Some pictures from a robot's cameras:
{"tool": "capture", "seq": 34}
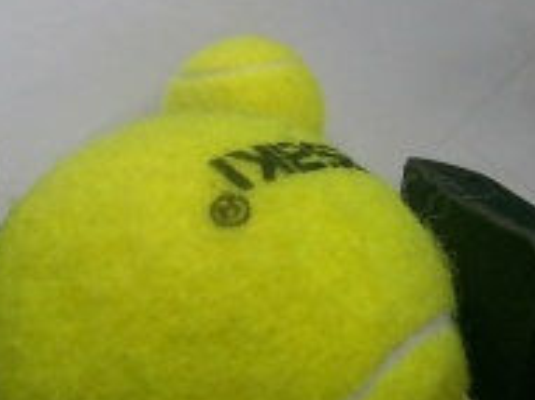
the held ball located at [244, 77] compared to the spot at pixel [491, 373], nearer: spot at pixel [491, 373]
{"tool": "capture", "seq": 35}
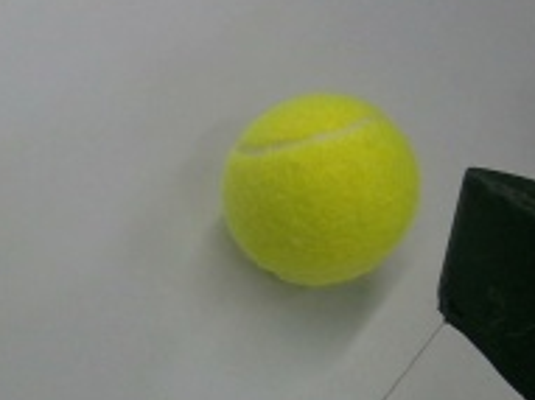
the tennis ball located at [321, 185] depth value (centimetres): 19.4
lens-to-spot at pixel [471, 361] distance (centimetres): 23.6
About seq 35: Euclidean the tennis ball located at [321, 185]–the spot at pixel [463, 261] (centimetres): 9.6
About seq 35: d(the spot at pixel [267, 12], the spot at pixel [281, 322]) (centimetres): 17.6
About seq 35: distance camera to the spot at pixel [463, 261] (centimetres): 10.0
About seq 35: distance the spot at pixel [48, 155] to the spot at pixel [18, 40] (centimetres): 7.3
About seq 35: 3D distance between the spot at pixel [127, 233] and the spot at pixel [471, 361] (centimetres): 13.8
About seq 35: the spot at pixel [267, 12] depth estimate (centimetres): 32.9
